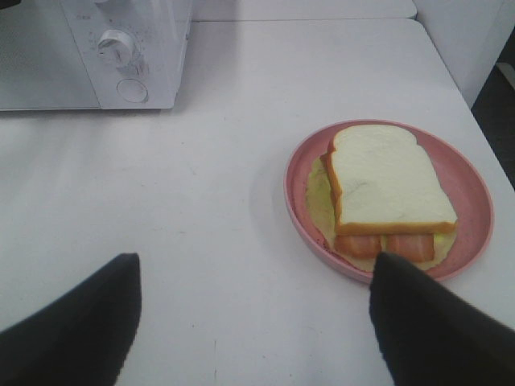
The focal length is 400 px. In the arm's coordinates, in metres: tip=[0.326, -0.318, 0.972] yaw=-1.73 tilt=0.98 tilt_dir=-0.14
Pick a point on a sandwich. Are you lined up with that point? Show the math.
Sandwich: pixel (385, 180)
Going straight down, the gripper lands: below the picture
Error right in the picture: about 0.127 m
Error up in the picture: about 0.181 m
Picture right, in the arm's axes = (cos(yaw), sin(yaw)) = (cos(-1.73), sin(-1.73)) = (-0.159, -0.987)
Picture up, in the arm's axes = (-sin(yaw), cos(yaw)) = (0.987, -0.159)
Move = error right * picture right + error up * picture up = 0.127 * (-0.159, -0.987) + 0.181 * (0.987, -0.159) = (0.158, -0.154) m
Goal = tip + move = (0.326, -0.318) + (0.158, -0.154) = (0.484, -0.472) m
Length of the move = sqrt(0.158^2 + (-0.154)^2) = 0.221 m
Lined up (within 0.02 m)? 0.221 >= 0.02, so no
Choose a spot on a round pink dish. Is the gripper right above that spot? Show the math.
Round pink dish: pixel (295, 194)
Going straight down, the gripper lands: below the picture
Error right in the picture: about 0.042 m
Error up in the picture: about 0.190 m
Picture right, in the arm's axes = (cos(yaw), sin(yaw)) = (cos(-1.73), sin(-1.73)) = (-0.159, -0.987)
Picture up, in the arm's axes = (-sin(yaw), cos(yaw)) = (0.987, -0.159)
Move = error right * picture right + error up * picture up = 0.042 * (-0.159, -0.987) + 0.190 * (0.987, -0.159) = (0.181, -0.072) m
Goal = tip + move = (0.326, -0.318) + (0.181, -0.072) = (0.507, -0.390) m
Length of the move = sqrt(0.181^2 + (-0.072)^2) = 0.195 m
Lined up (within 0.02 m)? 0.195 >= 0.02, so no
